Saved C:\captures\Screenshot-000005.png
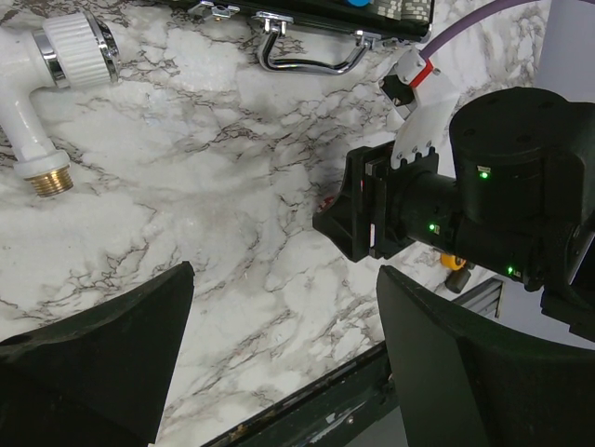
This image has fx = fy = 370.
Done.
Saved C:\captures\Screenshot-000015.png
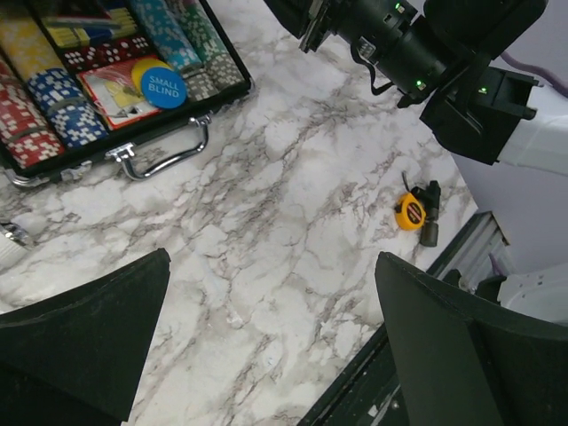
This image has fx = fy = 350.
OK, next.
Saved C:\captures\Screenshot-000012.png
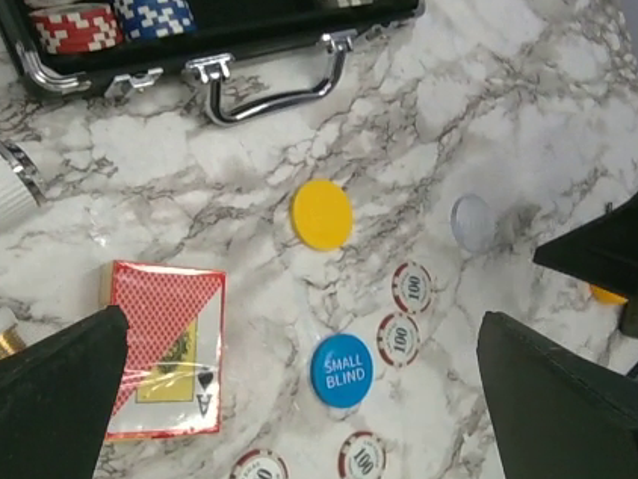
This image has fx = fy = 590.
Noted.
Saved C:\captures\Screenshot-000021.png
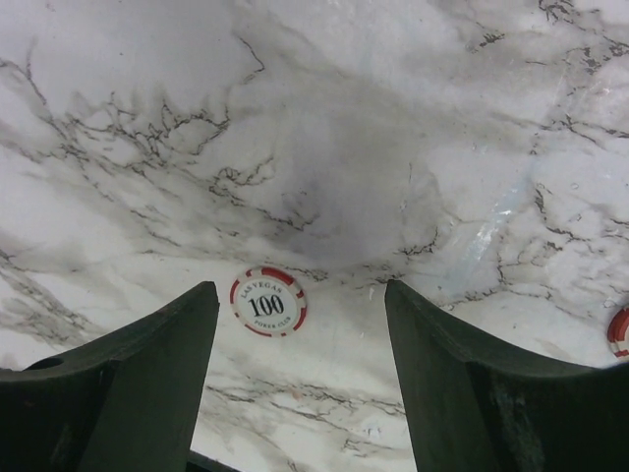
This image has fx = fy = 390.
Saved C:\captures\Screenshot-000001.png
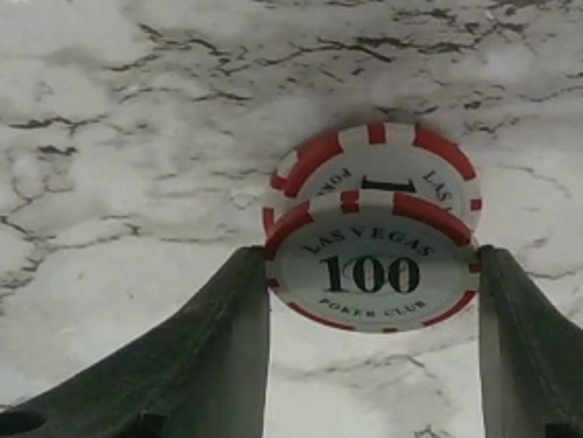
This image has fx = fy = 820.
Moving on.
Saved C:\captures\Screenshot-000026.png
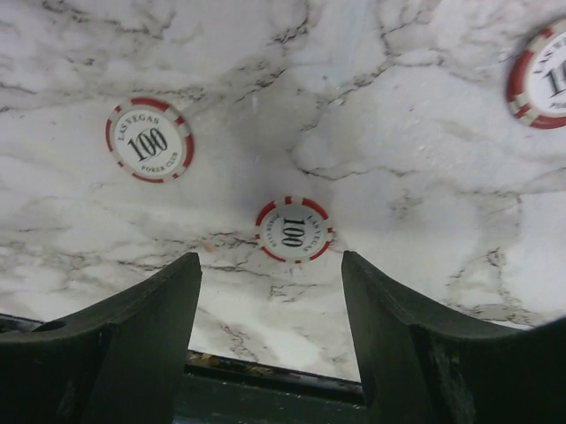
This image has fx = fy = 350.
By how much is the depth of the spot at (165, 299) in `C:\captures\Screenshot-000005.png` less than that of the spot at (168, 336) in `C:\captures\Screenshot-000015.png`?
26.4 cm
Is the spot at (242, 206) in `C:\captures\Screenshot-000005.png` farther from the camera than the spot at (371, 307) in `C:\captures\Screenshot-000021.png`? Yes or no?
yes
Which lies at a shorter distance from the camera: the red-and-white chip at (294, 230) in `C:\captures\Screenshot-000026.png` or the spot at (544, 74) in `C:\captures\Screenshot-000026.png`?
the spot at (544, 74) in `C:\captures\Screenshot-000026.png`
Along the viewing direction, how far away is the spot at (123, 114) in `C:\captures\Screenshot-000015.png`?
37.1 cm
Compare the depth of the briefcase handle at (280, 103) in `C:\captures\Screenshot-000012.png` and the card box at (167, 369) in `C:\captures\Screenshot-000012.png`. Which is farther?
the briefcase handle
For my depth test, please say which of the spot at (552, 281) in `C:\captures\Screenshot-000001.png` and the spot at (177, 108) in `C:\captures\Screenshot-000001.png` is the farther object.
the spot at (552, 281) in `C:\captures\Screenshot-000001.png`
